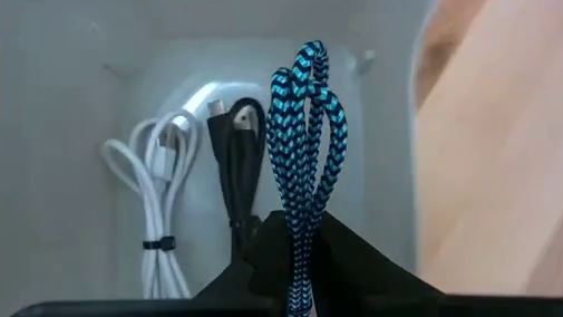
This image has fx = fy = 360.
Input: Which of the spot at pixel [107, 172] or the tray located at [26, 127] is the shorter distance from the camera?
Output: The tray located at [26, 127]
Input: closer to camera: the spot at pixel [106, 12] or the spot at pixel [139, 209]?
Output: The spot at pixel [106, 12]
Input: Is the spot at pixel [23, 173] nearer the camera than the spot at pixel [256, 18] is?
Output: Yes
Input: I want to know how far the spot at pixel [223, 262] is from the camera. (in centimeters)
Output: 18.1 cm
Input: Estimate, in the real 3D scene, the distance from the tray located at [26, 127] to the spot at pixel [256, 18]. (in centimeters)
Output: 11.1 cm
